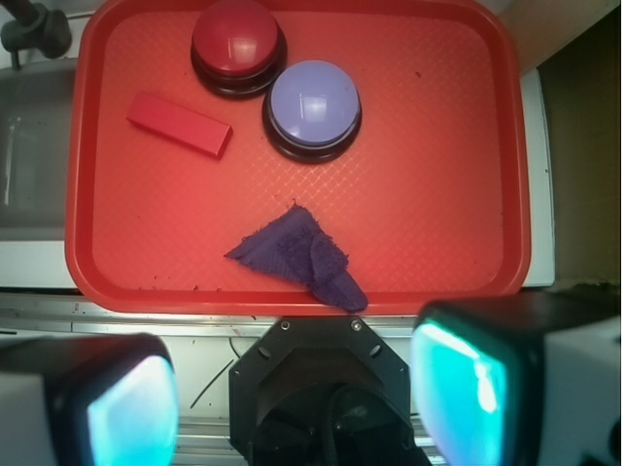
How far are the point at (x=363, y=333) and the block at (x=180, y=125) from each other? Use a full sentence.
=> The distance of the point at (x=363, y=333) from the block at (x=180, y=125) is about 232 mm.
How far are the red button at (x=235, y=44) and the tray at (x=447, y=223) from each other? Use a full sentence.
=> The distance of the red button at (x=235, y=44) from the tray at (x=447, y=223) is about 237 mm.
How far are the point at (x=466, y=218) and the point at (x=118, y=294) from each other? Use a full sentence.
=> The distance of the point at (x=466, y=218) from the point at (x=118, y=294) is about 312 mm.
How far are the point at (x=339, y=358) and the point at (x=406, y=402) from each other? Use a full sentence.
=> The distance of the point at (x=339, y=358) from the point at (x=406, y=402) is about 81 mm.
How far are the point at (x=451, y=70) and the point at (x=224, y=406) from each other? Use a full sentence.
=> The distance of the point at (x=451, y=70) from the point at (x=224, y=406) is about 370 mm.
